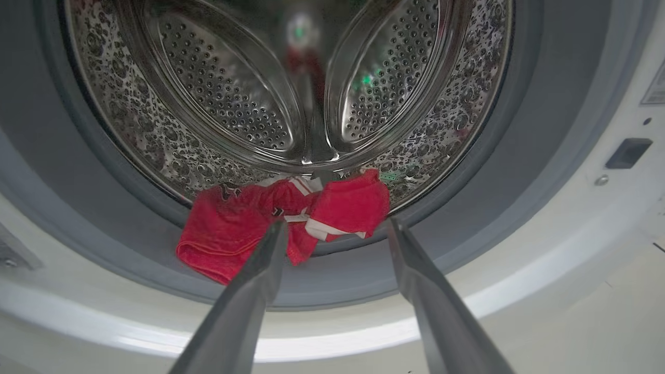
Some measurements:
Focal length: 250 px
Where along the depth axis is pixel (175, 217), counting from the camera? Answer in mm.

Close to 210 millimetres.

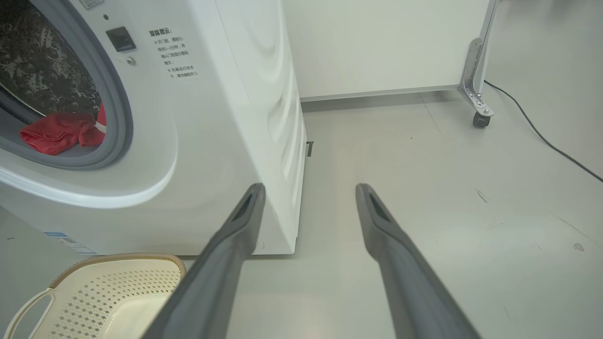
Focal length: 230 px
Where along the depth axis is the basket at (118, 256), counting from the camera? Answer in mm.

Close to 446 millimetres.

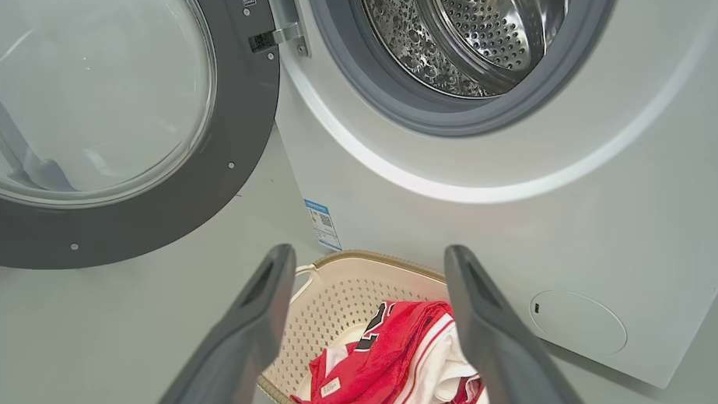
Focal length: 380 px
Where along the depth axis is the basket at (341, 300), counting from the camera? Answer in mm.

Close to 587 millimetres.

